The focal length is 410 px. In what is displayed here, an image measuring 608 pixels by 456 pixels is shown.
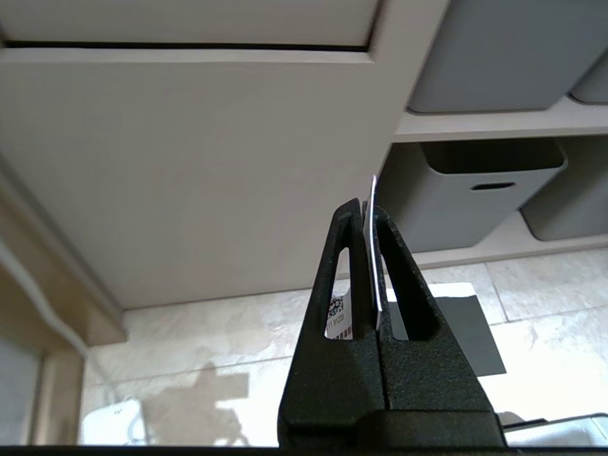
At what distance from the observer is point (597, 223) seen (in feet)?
2.869

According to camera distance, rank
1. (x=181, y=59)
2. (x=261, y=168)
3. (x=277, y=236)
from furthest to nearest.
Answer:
1. (x=277, y=236)
2. (x=261, y=168)
3. (x=181, y=59)

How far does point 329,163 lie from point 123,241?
30.0cm

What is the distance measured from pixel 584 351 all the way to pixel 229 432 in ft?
2.445

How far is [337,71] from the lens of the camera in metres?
0.378

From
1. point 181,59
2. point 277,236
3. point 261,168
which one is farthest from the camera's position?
point 277,236

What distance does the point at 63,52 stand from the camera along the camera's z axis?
1.084ft

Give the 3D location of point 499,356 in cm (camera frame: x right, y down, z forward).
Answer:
(40.2, 26.5, 82.5)

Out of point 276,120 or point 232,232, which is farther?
point 232,232

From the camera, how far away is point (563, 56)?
1.482ft

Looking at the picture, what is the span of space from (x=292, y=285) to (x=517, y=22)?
0.567m

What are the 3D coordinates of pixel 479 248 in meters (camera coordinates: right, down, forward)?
(0.393, 0.046, 0.907)

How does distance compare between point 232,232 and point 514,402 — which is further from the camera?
point 514,402

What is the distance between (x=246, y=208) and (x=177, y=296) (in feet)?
1.017

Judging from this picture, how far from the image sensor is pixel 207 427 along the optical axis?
71.7 centimetres

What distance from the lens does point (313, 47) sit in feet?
1.234

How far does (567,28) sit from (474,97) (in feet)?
0.372

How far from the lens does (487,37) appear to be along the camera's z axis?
16.24 inches

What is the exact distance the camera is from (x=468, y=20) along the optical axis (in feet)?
1.283

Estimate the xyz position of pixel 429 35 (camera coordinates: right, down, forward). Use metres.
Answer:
(0.110, -0.170, 0.361)

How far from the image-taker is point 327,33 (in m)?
0.362

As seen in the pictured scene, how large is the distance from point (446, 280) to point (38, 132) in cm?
78.4

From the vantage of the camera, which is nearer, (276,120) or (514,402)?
(276,120)
